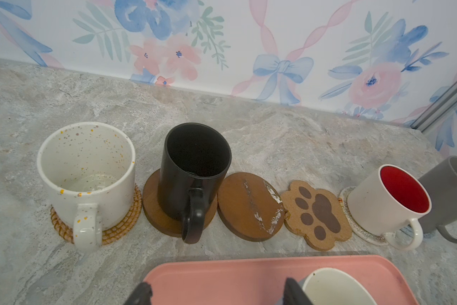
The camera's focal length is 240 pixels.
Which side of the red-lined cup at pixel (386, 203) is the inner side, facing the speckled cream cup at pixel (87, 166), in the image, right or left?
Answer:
Left.
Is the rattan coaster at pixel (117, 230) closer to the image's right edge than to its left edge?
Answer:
No.
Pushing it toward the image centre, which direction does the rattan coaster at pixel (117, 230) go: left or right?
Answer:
Right.
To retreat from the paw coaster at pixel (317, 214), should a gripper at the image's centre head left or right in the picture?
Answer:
Left.
